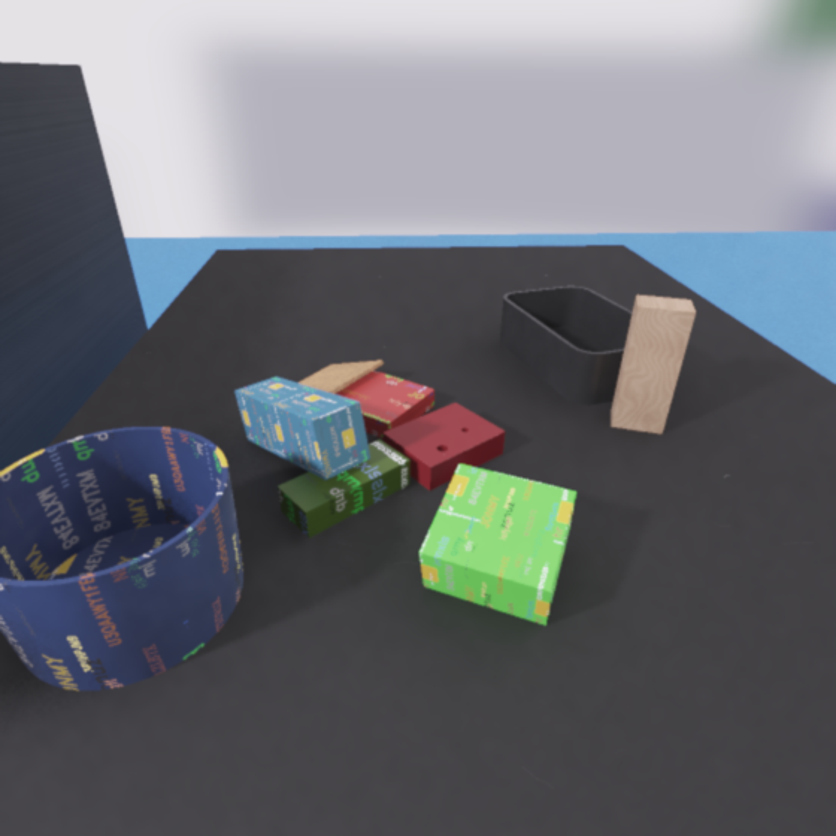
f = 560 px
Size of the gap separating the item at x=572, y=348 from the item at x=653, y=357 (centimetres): 1.8 cm
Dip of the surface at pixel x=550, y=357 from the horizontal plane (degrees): 90°
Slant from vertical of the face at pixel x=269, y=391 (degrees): 77°
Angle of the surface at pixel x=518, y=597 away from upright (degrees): 13°
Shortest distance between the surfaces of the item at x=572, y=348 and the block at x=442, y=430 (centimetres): 12.1 cm
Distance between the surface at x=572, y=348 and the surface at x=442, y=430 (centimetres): 16.7 cm
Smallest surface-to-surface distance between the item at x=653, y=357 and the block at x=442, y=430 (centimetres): 11.7 cm
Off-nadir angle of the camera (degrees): 59°
